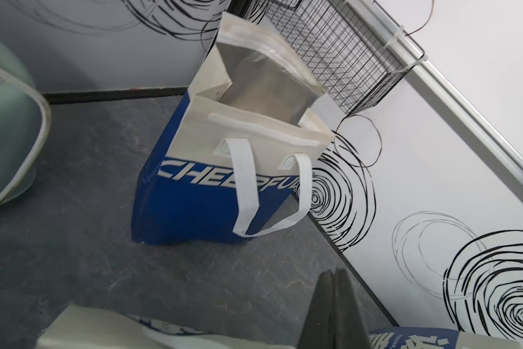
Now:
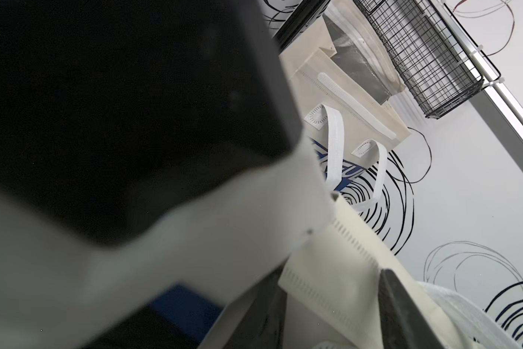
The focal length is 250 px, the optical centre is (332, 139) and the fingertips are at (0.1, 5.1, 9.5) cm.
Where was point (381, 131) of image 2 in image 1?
[300, 144]
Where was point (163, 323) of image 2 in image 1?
out of view
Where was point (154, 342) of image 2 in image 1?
out of view
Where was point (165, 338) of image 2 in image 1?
out of view
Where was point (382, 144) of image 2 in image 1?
[305, 155]
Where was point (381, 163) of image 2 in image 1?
[303, 175]
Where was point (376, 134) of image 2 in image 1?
[296, 148]
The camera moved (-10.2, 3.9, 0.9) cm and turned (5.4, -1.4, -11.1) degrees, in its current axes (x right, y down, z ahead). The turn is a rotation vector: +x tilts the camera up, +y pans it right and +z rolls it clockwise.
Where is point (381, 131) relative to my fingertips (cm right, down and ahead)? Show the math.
Same point in image 1: (300, 144)
Lens distortion: small
With the camera's turn undone = (300, 144) rotated by (-5.4, 1.4, 11.1) degrees = (303, 162)
Disparity in x = 303 - 381 = -78 px
Pixels from centre = 303 - 332 = -29 px
Depth = (focal length * move right - pixels from centre * move ahead) / disparity = (250 * (-10.2) - (-29) * 0.9) / (-78) = (-2550 - (-26.1)) / (-78) = -2523.9 / (-78) = 32.4 cm
Right of the camera = (x - centre x) * depth / focal length = (381 - 332) * 32.4 / 250 = 6.4 cm
Down from the camera = (y - centre y) * depth / focal length = (131 - 139) * 32.4 / 250 = -1.0 cm
Offset = (right, down, depth) - fingertips = (6.4, -1.0, 32.4) - (0.1, 5.1, 9.5) = (6.3, -6.1, 22.9) cm
Is that point where the fingertips would close? no
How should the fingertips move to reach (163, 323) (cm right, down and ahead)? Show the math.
Same point in image 1: out of view, so can't triangulate
Depth by eye ≈ 8.4 cm
Right of the camera ≈ -5.7 cm
Down from the camera ≈ 5.8 cm
Offset = (right, down, depth) - fingertips = (-5.7, 5.8, 8.4) - (0.1, 5.1, 9.5) = (-5.8, 0.7, -1.1) cm
Is that point where the fingertips would close? no
